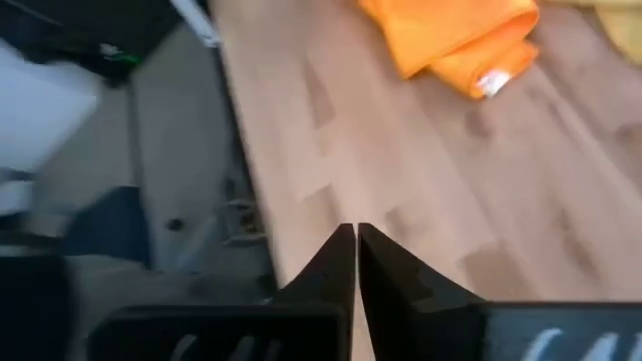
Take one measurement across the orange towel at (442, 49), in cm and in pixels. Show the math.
True size ≈ 12.7 cm
Endpoints: (390, 49), (536, 49)
Size in the image = 536 − 390 = 146 px
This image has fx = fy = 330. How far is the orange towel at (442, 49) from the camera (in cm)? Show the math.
Depth = focal length × true size ÷ size in the image = 330 × 12.7 ÷ 146 = 28.7 cm
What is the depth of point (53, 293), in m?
0.347
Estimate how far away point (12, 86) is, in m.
2.212
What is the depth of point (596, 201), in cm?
23.5
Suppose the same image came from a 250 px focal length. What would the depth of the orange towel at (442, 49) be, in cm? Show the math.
Depth = focal length × true size ÷ size in the image = 250 × 12.7 ÷ 146 = 21.7 cm
